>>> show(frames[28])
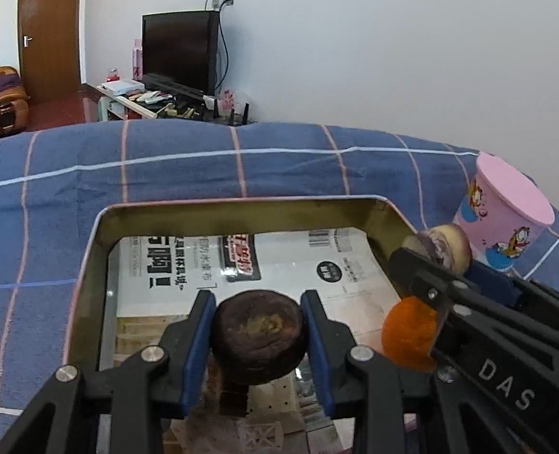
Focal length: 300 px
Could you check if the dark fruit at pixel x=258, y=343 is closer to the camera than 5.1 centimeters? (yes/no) No
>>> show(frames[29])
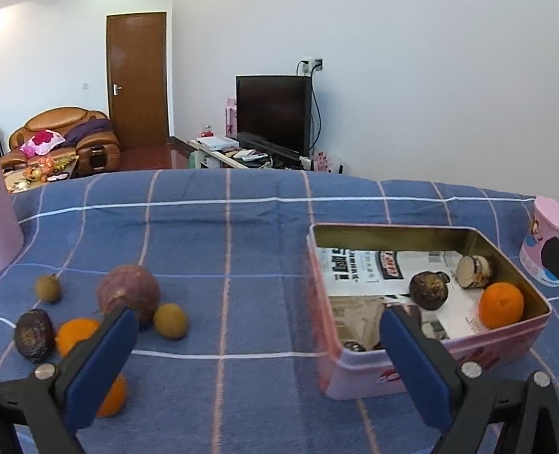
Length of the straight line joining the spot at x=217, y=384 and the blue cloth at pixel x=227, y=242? 15.9 centimeters
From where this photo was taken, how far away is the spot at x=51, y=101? 276.5 centimeters
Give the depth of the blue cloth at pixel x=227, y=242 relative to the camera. 30.0 centimeters
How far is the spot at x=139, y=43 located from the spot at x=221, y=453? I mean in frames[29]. 451.2 centimeters
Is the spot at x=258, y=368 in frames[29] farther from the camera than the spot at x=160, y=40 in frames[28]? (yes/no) No
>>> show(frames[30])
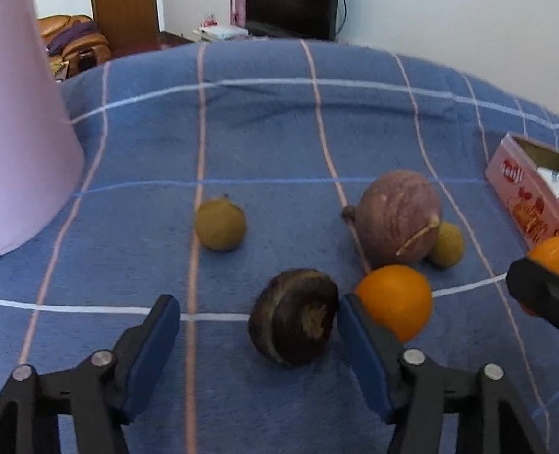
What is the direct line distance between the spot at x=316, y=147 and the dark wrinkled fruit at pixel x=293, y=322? 14.7 centimeters
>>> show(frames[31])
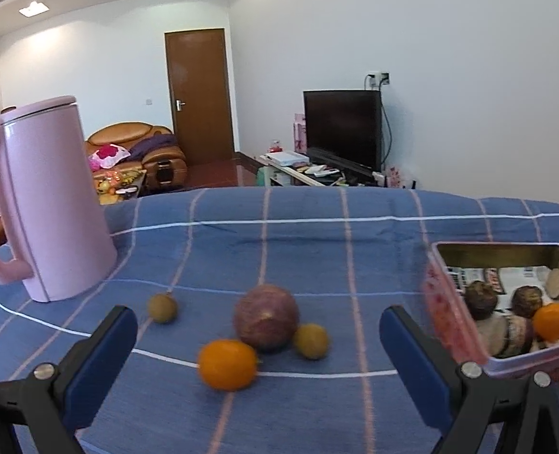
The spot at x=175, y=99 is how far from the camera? 371.5 centimeters
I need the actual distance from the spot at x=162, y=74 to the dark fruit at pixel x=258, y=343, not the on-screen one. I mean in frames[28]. 186.3 centimeters
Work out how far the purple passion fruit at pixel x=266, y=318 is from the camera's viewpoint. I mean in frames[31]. 18.9 centimeters
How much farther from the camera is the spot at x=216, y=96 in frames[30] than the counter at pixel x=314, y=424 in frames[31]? 6.0 centimeters
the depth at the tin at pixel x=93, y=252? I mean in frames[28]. 13.5 centimeters
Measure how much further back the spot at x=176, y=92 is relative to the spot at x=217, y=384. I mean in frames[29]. 342.8 centimeters
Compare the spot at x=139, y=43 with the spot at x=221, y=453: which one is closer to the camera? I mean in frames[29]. The spot at x=221, y=453
